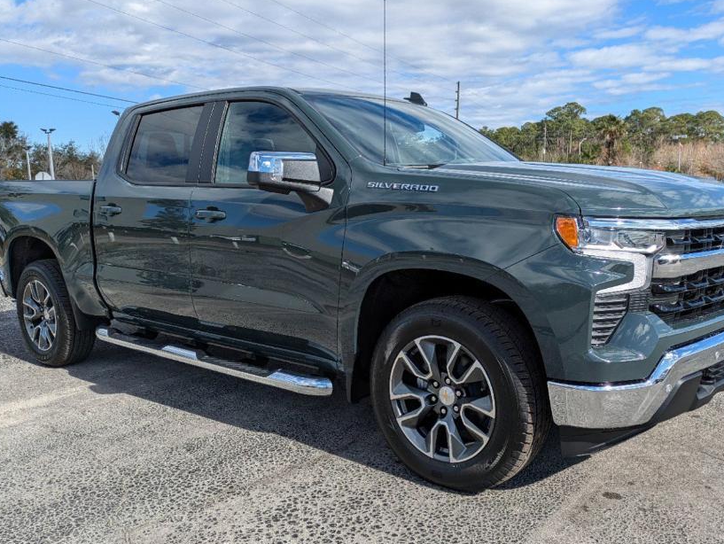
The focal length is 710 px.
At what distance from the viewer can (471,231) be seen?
3018mm

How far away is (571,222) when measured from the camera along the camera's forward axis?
2.78m

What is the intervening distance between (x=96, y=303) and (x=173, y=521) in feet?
8.16

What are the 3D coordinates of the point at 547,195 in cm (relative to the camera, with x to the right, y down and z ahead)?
(76, -31, 287)

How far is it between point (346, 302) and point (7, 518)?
1.77 metres

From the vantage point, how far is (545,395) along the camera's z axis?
9.74ft

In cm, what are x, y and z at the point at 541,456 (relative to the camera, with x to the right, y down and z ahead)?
(92, 95, 357)

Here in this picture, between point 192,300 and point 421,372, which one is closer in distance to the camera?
point 421,372

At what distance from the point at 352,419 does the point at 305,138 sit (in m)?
1.66

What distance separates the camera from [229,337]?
4185mm

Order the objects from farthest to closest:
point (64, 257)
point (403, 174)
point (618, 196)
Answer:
1. point (64, 257)
2. point (403, 174)
3. point (618, 196)

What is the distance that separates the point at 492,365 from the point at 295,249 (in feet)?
4.05

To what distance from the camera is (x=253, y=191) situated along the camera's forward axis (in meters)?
3.90

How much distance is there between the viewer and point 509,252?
2.91 metres

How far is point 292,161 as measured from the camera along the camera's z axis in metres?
3.42

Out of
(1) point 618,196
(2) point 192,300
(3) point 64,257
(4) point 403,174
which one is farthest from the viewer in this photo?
(3) point 64,257

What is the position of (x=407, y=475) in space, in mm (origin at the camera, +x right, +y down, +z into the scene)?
(221, 994, 3419)

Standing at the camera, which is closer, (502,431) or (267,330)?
(502,431)

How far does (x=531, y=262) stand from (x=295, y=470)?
1.58m

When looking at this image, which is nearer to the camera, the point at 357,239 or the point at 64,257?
the point at 357,239

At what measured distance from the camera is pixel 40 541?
9.47 ft

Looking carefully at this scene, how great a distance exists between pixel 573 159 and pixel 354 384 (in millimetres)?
65844

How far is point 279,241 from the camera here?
372cm
